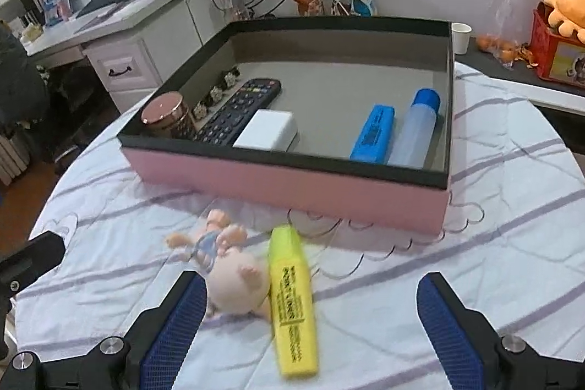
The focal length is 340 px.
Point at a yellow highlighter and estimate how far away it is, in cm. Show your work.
Pixel: (289, 270)
Endpoints: (270, 303), (312, 299)
Apparent size = √((312 - 270)² + (303 - 299)²) = 42 px
True size ≈ 2.5 cm
Distance from the camera = focal length · true size / apparent size = 340 · 2.5 / 42 = 20.2 cm
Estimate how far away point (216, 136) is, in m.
0.303
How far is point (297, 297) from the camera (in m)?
0.197
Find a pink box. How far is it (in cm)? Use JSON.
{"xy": [335, 67], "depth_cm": 37.9}
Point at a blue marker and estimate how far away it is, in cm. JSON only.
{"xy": [372, 144], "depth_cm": 26.2}
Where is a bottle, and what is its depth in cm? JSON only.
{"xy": [415, 137], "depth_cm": 25.3}
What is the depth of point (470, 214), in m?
0.226
